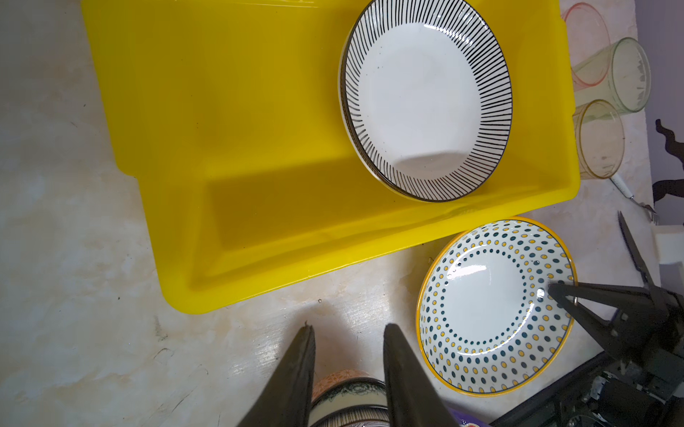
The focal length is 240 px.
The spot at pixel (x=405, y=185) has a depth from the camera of 9.4 in.
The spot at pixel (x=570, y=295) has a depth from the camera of 11.3 in.
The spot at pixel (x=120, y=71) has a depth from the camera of 4.9 in.
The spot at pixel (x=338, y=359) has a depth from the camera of 10.8 in.
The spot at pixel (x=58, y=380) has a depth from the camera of 7.9 in.
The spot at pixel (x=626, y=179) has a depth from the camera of 17.1 in.
